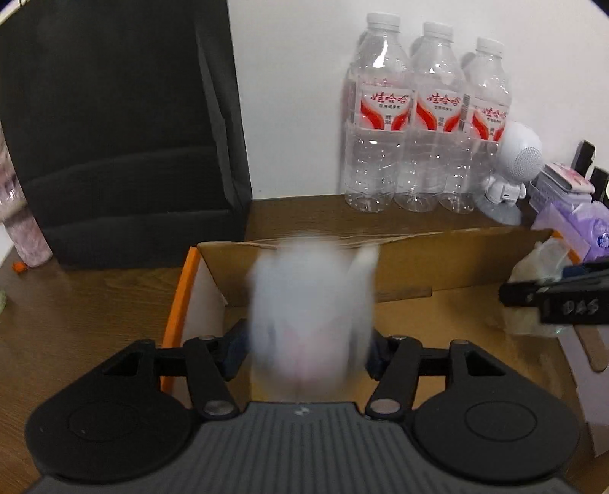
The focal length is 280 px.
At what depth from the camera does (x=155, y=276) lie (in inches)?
10.17

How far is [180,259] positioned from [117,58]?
0.20 meters

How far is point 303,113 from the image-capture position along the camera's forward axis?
0.28m

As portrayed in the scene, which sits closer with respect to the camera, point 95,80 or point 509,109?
point 95,80

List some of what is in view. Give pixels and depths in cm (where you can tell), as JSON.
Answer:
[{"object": "plush alpaca", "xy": [309, 316]}, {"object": "cardboard box", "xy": [437, 266], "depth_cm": 21.3}, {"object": "tall black paper bag", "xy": [126, 133], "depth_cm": 17.4}]

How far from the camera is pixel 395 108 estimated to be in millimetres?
231

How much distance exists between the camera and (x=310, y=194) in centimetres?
35.5

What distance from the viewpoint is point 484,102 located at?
0.724ft

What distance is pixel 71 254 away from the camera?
251 millimetres

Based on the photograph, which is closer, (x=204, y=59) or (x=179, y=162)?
(x=204, y=59)

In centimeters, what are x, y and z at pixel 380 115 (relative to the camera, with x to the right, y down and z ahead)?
(7.2, -13.0, 23.7)

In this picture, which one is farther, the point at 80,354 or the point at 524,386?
the point at 80,354

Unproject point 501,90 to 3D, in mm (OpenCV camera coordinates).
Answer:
(215, -178, 212)

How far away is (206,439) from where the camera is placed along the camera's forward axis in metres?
0.05

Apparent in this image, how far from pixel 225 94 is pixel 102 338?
0.24m

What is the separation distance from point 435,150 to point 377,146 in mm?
67

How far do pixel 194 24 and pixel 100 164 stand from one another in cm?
14.0

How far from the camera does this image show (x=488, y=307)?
8.55 inches
